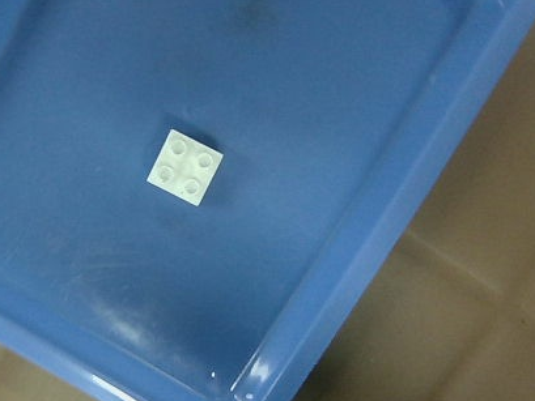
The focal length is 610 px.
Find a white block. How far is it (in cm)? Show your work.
Location: (187, 165)
Endpoints: (158, 154), (211, 180)
Span in pixels = √((211 - 158)² + (180 - 154)²) = 59 px
Physical span ≈ 3.2 cm
Distance from the camera = focal length · physical span / span in pixels = 610 · 3.2 / 59 = 33.1 cm
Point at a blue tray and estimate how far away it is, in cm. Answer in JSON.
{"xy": [332, 55], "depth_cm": 34.4}
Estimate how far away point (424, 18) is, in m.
0.341
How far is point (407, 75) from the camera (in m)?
0.345
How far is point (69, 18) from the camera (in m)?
0.345
